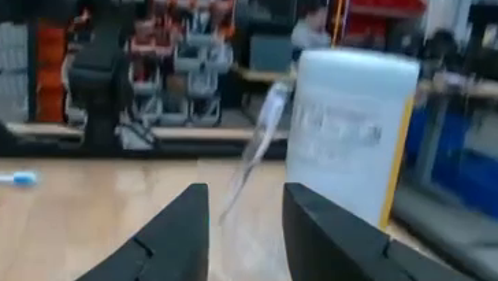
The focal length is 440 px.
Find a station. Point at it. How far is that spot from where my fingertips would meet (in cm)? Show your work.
Where the fingertips would meet: pixel (245, 199), depth ≈ 10.9 cm
Station: pixel (348, 136), depth ≈ 38.1 cm
Ahead = object depth - fingertip depth = 38.1 - 10.9 = 27.2 cm
Right of the fingertips ≈ 11.5 cm
Down from the fingertips ≈ -0.8 cm
Straight-line distance = √(ahead² + right² + down²) = √(27.2² + 11.5² + (-0.8)²) = 29.5 cm
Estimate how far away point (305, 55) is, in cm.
41.3
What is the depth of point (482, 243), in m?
2.362
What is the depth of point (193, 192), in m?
0.099
